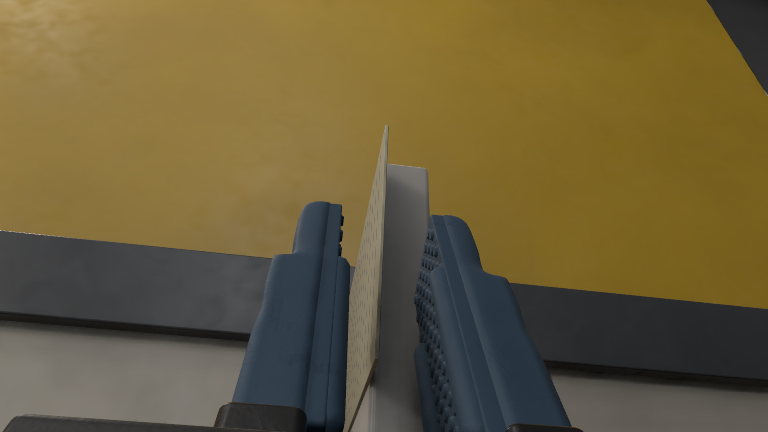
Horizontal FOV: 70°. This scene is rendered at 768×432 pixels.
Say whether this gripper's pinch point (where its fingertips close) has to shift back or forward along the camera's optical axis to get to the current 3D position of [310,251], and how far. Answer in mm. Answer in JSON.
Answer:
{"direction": "back", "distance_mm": 33}

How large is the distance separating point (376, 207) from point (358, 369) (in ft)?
0.185

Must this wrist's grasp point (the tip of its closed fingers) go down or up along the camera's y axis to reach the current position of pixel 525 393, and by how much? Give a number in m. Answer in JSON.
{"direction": "down", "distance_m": 0.019}

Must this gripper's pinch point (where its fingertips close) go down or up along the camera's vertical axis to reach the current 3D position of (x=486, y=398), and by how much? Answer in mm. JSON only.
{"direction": "down", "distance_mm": 19}

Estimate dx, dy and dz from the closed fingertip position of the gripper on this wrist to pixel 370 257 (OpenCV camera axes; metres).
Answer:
(-0.004, 0.004, 0.038)

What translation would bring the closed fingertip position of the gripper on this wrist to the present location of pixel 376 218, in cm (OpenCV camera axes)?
(-0.1, -0.9, 3.2)

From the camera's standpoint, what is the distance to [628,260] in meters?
0.643

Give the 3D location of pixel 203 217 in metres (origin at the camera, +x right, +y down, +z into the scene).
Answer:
(-0.195, 0.002, 0.592)

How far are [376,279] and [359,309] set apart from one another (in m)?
0.058

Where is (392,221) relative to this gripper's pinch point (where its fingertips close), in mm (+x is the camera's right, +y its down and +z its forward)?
(4, -8, 45)

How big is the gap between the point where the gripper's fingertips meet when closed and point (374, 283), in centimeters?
1.7

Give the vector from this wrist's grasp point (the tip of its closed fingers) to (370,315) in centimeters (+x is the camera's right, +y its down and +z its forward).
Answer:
(-0.3, 2.0, 1.5)

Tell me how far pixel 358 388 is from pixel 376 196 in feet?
0.216

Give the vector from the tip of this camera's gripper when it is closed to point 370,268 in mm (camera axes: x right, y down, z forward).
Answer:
(-3, 8, 33)

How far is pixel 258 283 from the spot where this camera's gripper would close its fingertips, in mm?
299

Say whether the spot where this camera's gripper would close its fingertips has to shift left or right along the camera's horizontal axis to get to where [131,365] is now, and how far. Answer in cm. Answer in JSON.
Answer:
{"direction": "left", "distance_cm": 17.9}

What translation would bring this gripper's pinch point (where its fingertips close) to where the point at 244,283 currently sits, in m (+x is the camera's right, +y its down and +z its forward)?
(-0.109, 0.043, 0.277)

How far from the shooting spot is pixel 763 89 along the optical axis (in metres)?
0.919

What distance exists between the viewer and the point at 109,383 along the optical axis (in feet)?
1.247

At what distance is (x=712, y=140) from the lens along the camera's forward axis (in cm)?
81.1
